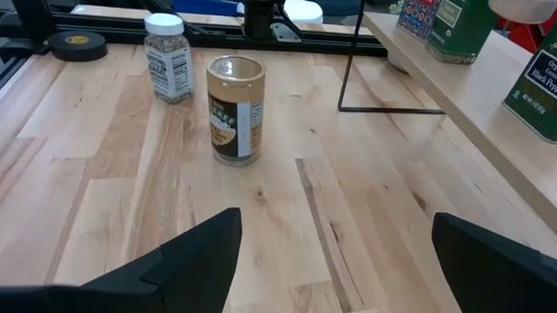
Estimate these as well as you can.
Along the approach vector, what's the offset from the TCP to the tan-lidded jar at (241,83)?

~8.4 inches

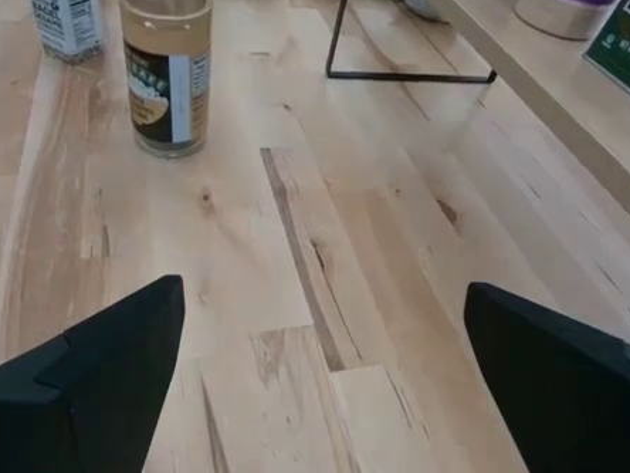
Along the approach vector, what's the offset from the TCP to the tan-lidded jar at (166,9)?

~9.5 inches

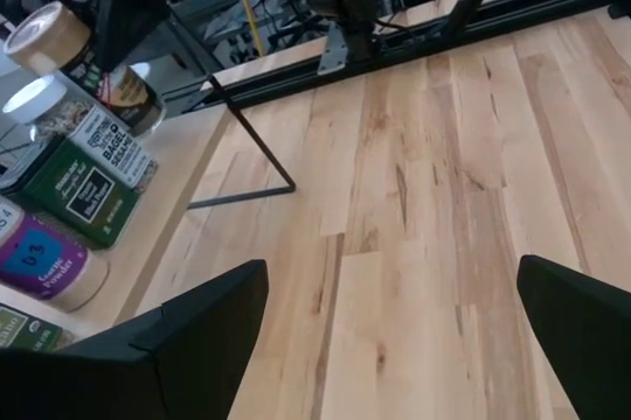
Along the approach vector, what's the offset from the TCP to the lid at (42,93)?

~7.8 inches

